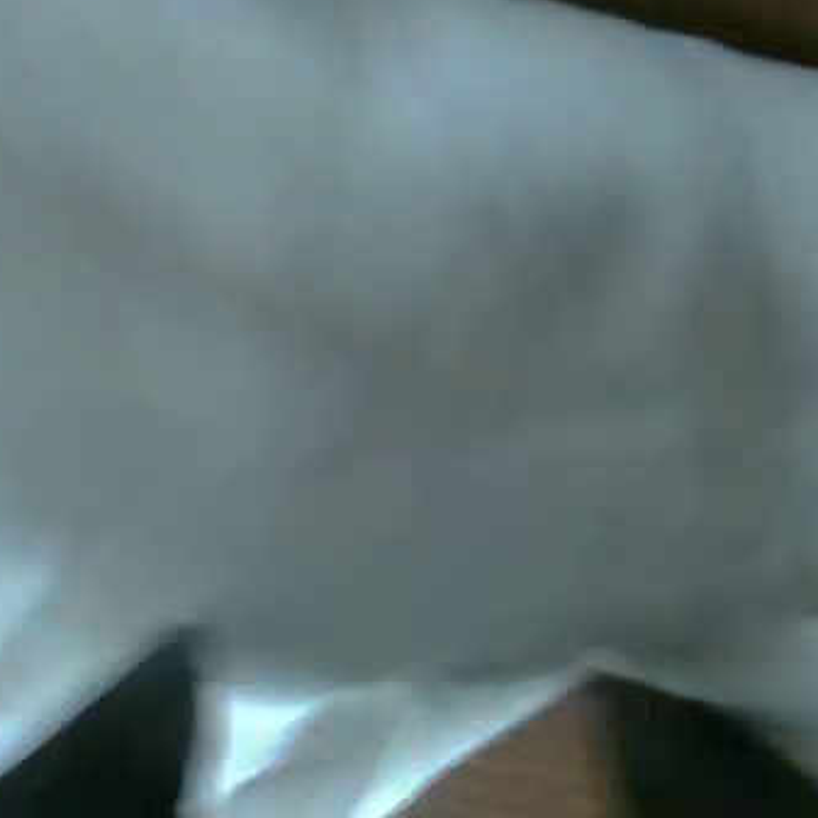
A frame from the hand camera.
[INFO] the white cloth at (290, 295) lateral offset relative to the gripper: left 0.5 inches
[INFO] the white cloth distance along gripper axis: 0.7 inches
[INFO] EE vertical move in image to aim at the white cloth: up
